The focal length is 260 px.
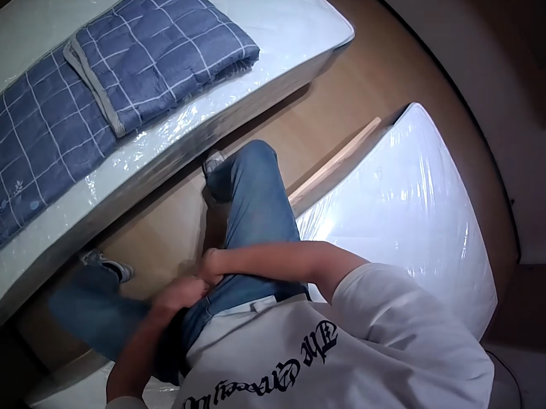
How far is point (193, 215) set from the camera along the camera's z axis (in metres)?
0.981

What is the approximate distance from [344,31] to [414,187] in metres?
0.572

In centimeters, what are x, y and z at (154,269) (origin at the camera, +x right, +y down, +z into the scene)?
(-44.5, 25.5, 88.4)

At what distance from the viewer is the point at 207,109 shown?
0.571m

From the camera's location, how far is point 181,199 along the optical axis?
38.20 inches

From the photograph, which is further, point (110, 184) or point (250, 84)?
point (250, 84)

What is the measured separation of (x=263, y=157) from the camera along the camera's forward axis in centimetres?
57.7

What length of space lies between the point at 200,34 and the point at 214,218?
700 millimetres

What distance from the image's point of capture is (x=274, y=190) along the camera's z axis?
1.825 ft

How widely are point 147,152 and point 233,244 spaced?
0.930 ft

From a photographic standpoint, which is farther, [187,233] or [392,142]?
[187,233]

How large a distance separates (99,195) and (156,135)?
0.628 feet

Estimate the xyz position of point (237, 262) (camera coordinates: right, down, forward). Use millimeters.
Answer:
(-61, 102, 445)

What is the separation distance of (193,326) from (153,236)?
1.977ft

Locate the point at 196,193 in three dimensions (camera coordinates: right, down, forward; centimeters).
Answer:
(-30.4, -4.3, 99.0)

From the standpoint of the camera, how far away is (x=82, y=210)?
467mm

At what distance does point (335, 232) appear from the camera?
0.621 metres

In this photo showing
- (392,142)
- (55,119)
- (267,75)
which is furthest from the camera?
(392,142)

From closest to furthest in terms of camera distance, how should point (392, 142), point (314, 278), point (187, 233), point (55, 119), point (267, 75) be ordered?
point (314, 278) → point (55, 119) → point (267, 75) → point (392, 142) → point (187, 233)

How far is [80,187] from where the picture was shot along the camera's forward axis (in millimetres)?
465

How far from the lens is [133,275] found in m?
0.851

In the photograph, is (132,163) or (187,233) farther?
(187,233)

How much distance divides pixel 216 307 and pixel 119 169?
0.366m
